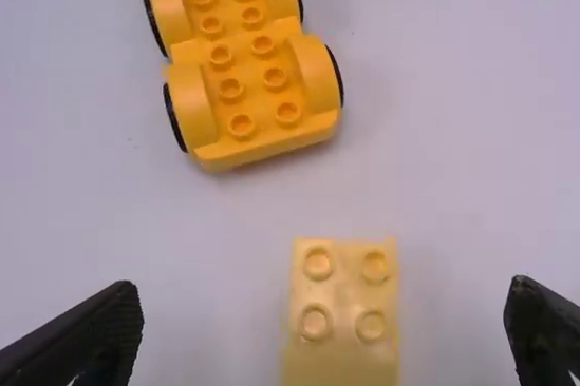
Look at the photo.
> side-to-side offset of the yellow block located at 342,358 from fingertips
I need it in metres.
0.005 m to the right, approximately.
> What's the z-distance of the yellow block located at 342,358 from the camera? I need it in metres.
Around 0.108 m.
